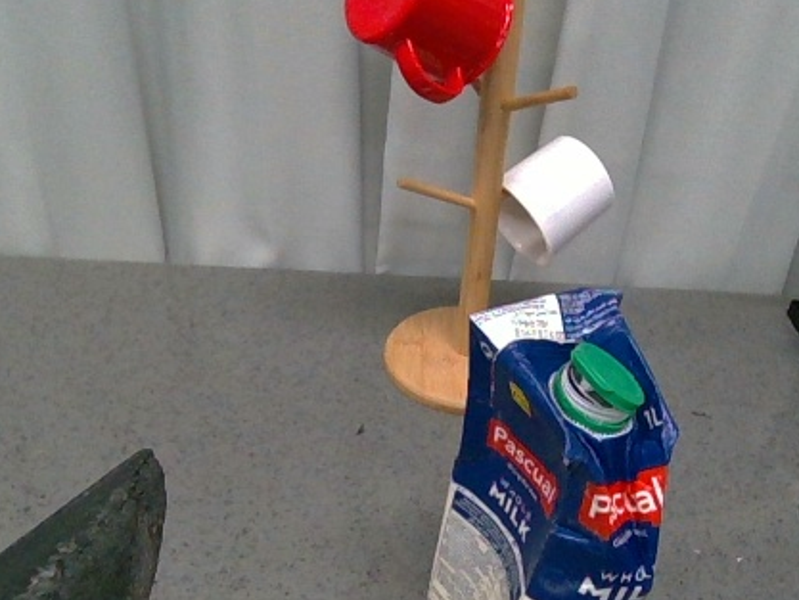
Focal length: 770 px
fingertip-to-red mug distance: 351 mm.
